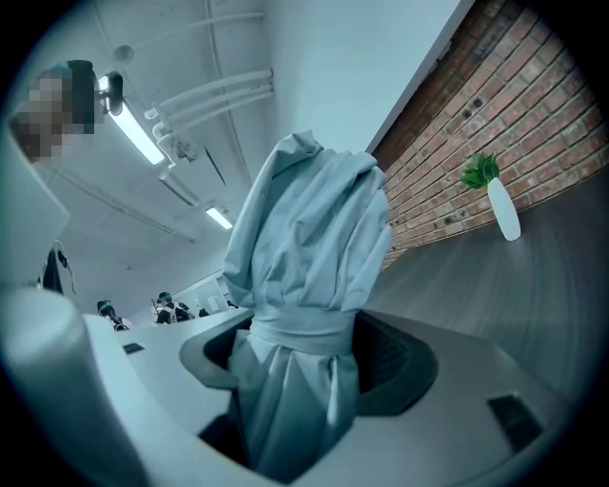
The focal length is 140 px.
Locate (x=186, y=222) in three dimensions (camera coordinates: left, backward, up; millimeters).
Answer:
(3162, -3189, 437)

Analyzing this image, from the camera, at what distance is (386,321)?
0.073m

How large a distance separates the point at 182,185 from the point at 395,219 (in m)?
2.668

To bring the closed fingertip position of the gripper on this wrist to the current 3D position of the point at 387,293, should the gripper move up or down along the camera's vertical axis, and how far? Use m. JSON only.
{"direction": "down", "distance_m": 0.197}

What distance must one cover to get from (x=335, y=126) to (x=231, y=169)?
2.528 meters

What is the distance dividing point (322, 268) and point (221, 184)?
107.74 inches

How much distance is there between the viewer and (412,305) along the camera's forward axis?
38.5 cm

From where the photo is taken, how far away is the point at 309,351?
7.3 centimetres

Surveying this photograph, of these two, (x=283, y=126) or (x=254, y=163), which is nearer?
(x=283, y=126)

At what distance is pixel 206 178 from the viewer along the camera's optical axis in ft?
6.148

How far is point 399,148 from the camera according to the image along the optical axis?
0.654 meters

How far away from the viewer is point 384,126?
564 mm

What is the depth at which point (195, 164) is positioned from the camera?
151.2cm

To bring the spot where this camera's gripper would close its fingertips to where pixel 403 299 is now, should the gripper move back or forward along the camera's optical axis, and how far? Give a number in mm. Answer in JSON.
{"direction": "forward", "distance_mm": 344}

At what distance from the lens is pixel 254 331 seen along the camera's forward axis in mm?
77

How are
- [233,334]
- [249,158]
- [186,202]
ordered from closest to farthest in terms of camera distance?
1. [233,334]
2. [186,202]
3. [249,158]

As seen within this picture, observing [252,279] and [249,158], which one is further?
[249,158]

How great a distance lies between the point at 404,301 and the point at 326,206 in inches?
21.90

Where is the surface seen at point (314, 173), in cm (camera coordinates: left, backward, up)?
(-0.7, -9.6, 4.6)

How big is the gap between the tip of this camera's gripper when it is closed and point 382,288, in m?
0.698

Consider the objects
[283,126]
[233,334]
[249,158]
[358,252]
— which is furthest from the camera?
[249,158]

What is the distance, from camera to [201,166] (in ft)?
5.304

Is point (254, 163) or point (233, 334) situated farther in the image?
point (254, 163)

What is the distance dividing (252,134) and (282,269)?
2660mm

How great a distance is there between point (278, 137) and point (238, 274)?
2.187 m

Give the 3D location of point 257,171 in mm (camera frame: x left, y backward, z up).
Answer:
(1039, -2886, 1465)

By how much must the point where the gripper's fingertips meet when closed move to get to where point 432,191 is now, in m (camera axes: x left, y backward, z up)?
(-0.697, -0.493, 0.306)
